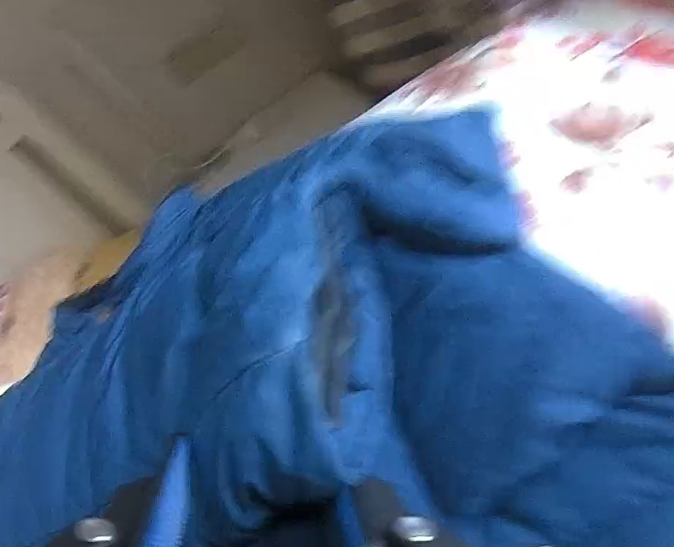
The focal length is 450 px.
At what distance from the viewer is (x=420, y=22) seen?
0.624 m

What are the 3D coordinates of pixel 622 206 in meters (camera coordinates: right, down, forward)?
(0.121, -0.032, 0.160)

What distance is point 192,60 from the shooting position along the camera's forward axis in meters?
0.877

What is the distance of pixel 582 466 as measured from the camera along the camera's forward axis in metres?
0.090

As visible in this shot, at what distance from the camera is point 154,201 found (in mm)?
1025

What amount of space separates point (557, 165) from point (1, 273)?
4.178 feet

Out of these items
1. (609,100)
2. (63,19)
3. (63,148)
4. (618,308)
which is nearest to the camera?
(618,308)

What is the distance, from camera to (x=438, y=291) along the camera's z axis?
0.140m

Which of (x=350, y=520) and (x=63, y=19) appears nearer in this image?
(x=350, y=520)

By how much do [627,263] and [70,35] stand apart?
1042 millimetres

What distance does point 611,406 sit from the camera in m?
0.095

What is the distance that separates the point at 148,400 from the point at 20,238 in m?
1.094

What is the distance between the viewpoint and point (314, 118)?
77.4cm

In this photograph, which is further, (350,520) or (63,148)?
(63,148)

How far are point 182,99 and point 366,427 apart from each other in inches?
38.44

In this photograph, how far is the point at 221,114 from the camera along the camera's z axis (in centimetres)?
96.5

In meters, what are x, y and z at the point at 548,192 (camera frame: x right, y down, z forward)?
(0.097, -0.039, 0.187)

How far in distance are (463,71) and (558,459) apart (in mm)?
284

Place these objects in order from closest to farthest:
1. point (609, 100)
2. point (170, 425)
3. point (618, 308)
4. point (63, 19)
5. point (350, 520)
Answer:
1. point (350, 520)
2. point (618, 308)
3. point (170, 425)
4. point (609, 100)
5. point (63, 19)

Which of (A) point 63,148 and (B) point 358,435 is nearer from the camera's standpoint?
(B) point 358,435

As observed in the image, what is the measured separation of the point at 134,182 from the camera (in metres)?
0.987

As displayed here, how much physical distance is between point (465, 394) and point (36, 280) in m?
1.099

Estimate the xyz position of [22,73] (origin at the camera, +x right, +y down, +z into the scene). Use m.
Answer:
(-0.668, -0.484, 0.756)
